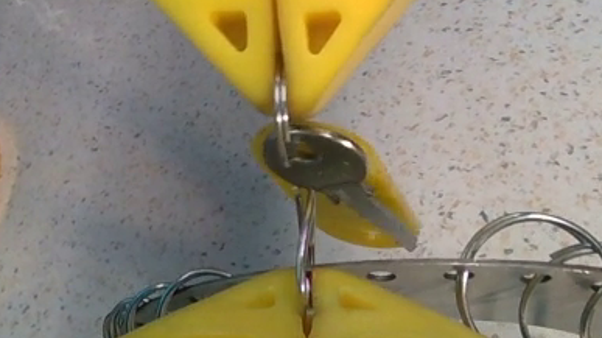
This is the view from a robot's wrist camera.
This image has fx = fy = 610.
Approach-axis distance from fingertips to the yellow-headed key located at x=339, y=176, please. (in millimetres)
12 mm
